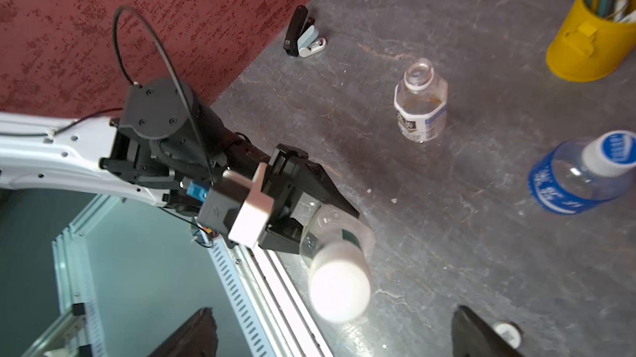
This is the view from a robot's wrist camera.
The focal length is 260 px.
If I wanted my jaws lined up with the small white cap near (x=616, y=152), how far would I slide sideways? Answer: Close to 225 millimetres right.
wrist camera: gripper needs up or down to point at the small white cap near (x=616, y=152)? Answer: Move up in the image.
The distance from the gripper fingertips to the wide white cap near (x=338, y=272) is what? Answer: Something like 59 millimetres.
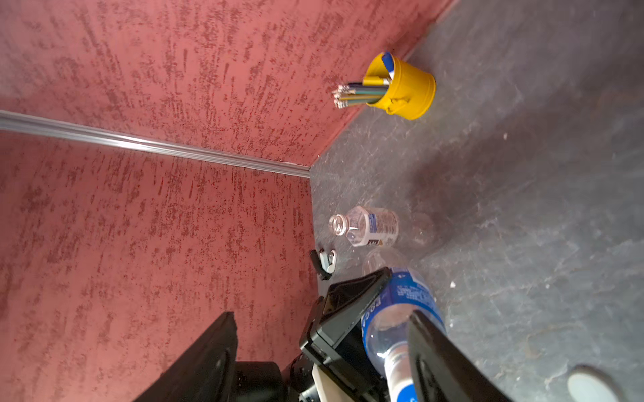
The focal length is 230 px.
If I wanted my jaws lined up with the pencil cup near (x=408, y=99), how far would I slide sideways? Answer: Close to 171 millimetres right.
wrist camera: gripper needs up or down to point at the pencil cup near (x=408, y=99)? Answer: Move up in the image.
